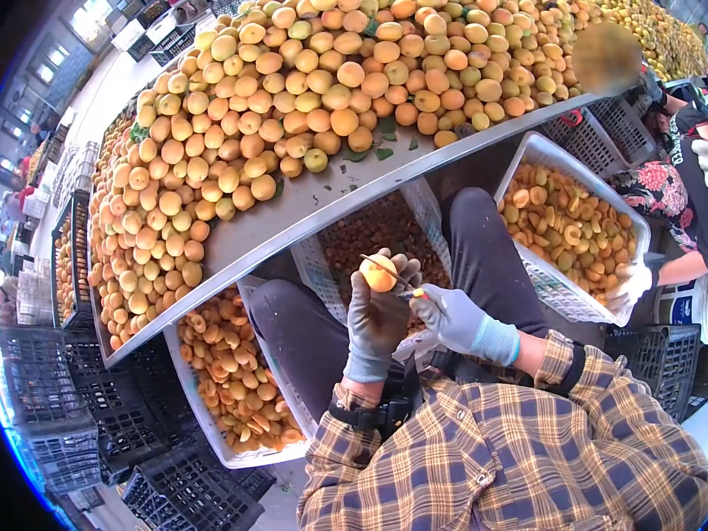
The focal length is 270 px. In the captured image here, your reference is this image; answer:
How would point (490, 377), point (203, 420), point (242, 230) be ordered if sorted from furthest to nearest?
1. point (203, 420)
2. point (242, 230)
3. point (490, 377)

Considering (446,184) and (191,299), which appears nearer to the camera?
(191,299)

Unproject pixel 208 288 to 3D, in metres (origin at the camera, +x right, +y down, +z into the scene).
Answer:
(-0.274, 0.045, 0.457)

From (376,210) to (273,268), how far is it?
44.7cm

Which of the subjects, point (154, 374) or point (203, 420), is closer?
point (203, 420)

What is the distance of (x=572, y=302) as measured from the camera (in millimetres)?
612

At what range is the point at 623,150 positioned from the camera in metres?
0.644

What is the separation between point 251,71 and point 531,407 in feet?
2.267

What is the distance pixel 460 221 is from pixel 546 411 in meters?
0.316

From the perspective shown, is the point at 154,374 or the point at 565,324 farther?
the point at 154,374

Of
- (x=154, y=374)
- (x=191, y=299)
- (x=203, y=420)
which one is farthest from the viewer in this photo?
(x=154, y=374)

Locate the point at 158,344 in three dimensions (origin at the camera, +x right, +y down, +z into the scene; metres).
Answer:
(-0.875, 0.351, 0.934)

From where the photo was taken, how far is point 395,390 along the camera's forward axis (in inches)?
15.84

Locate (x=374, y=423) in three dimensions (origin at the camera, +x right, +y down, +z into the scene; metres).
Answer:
(0.024, 0.229, 0.345)

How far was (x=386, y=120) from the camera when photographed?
503 millimetres

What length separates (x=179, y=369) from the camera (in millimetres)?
668

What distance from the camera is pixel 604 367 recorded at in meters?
0.216

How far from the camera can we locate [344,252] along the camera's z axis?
0.872 m

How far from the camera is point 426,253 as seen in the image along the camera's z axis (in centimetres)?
77.2

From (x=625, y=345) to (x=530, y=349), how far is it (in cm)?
85.9

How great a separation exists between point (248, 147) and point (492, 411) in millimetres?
600

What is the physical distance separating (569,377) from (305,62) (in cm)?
66.0

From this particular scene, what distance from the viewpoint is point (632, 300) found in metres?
0.430
